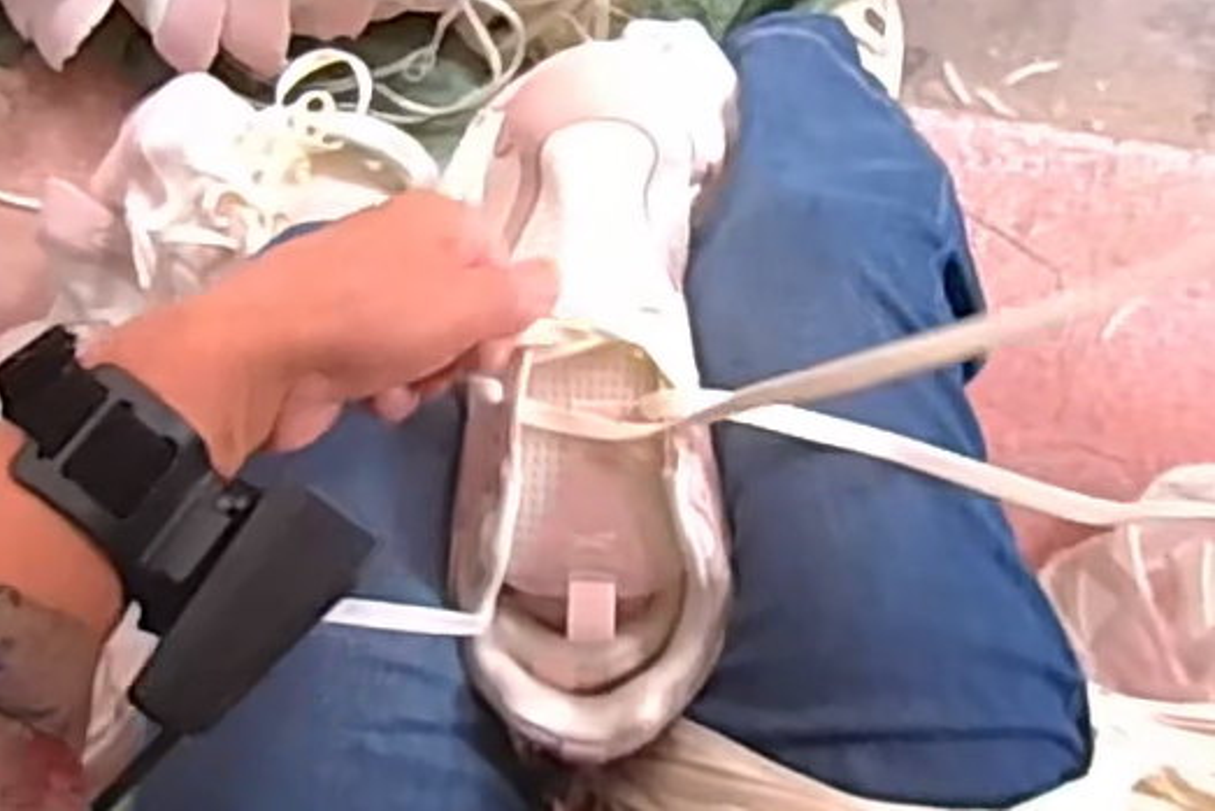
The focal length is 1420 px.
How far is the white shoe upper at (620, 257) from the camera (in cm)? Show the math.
Opposite edges: (594, 40), (589, 763)
Actual size ≈ 25.7 cm
Size in the image = √((594 - 589)² + (763 - 40)²) = 723 px
Depth = focal length · actual size / size in the image = 1420 · 25.7 / 723 = 50.5 cm
